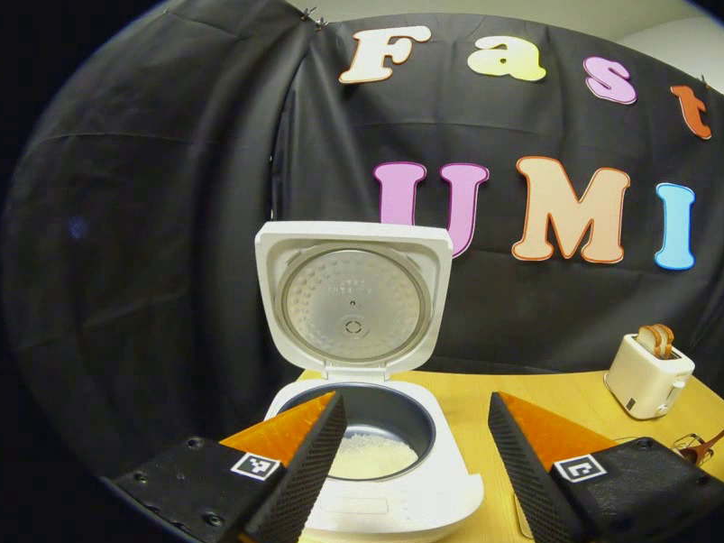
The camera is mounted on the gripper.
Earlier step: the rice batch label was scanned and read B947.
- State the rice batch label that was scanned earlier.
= The rice batch label scanned earlier was B947.
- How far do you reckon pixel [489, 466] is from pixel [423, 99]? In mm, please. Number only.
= 930
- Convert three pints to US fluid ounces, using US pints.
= 48 US fluid ounces
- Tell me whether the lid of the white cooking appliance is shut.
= No, it's open.
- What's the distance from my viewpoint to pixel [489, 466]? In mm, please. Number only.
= 331
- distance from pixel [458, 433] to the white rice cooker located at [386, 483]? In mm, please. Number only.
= 294
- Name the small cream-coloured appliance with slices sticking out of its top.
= A toaster
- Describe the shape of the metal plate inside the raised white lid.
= The metal plate is round.
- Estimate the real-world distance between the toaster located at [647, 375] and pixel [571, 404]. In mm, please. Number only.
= 192
